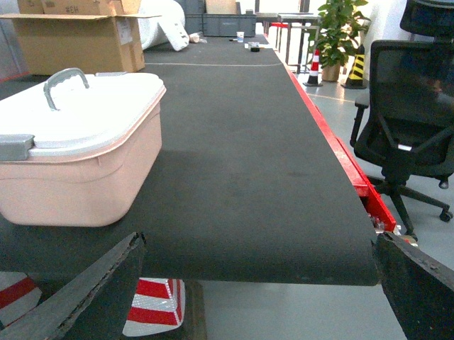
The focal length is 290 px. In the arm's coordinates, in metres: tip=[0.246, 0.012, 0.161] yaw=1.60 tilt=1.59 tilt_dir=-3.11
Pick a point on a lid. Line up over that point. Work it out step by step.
Lid: at (87, 108)
Spot straight below the gripper: below the picture
Offset right in the picture ≈ -0.228 m
Offset up in the picture ≈ 0.343 m
Picture right, in the arm's axes = (cos(yaw), sin(yaw)) = (cos(1.60), sin(1.60)) = (-0.029, 1.000)
Picture up, in the arm's axes = (-sin(yaw), cos(yaw)) = (-1.000, -0.029)
Move = offset right × picture right + offset up × picture up = -0.228 × (-0.029, 1.000) + 0.343 × (-1.000, -0.029) = (-0.336, -0.238) m
Goal = tip + move = (0.246, 0.012) + (-0.336, -0.238) = (-0.090, -0.226) m
Distance to move = √((-0.336)² + (-0.238)²) = 0.412 m
Lined up already (within 0.02 m)? 0.412 ≥ 0.02, so no
